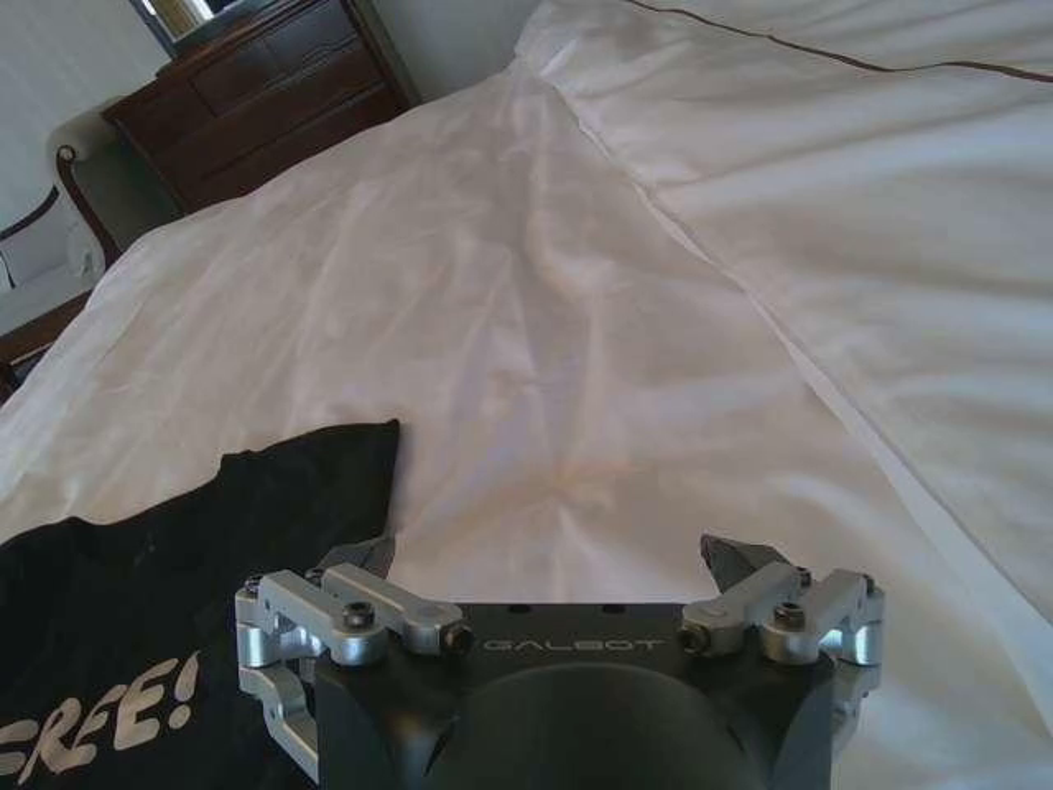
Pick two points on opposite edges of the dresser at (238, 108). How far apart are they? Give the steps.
Actual span ≈ 114.4 cm
Edges: (145, 157), (380, 35)
Apparent span = √((380 − 145)² + (157 − 35)²) = 265 px
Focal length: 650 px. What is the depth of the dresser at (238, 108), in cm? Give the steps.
Depth = focal length × actual span ÷ apparent span = 650 × 114.4 ÷ 265 = 280.6 cm
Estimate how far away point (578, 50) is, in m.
0.909
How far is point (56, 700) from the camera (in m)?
0.456
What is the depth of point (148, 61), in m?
2.944
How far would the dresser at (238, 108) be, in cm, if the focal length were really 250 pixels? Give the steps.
Depth = focal length × actual span ÷ apparent span = 250 × 114.4 ÷ 265 = 107.9 cm
